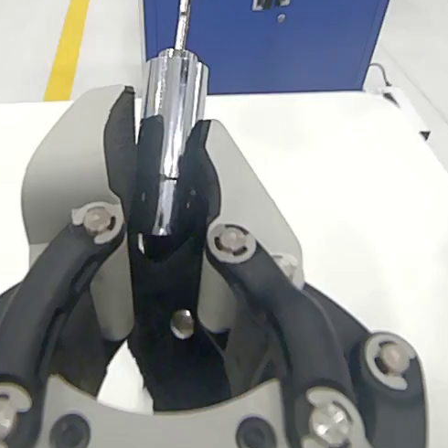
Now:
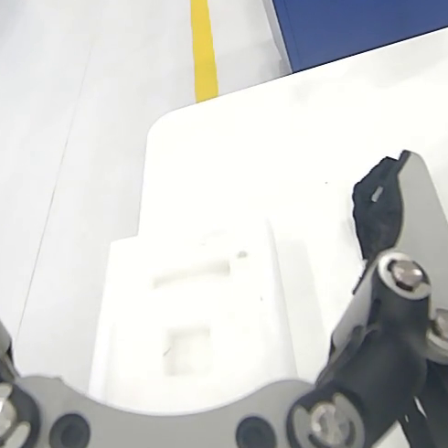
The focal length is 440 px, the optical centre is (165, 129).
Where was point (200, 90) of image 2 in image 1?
[49, 94]
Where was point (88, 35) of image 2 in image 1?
out of view
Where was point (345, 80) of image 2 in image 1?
hidden
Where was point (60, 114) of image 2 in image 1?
out of view
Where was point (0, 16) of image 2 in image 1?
out of view
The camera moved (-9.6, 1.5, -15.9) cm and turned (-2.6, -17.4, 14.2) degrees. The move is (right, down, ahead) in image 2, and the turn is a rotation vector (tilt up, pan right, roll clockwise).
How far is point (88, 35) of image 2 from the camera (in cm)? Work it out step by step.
In image 1: out of view, so can't triangulate
Depth by eye ≈ 267.8 cm
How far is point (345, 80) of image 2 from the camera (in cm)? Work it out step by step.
In image 1: hidden, so can't triangulate
Depth by eye ≈ 65.6 cm
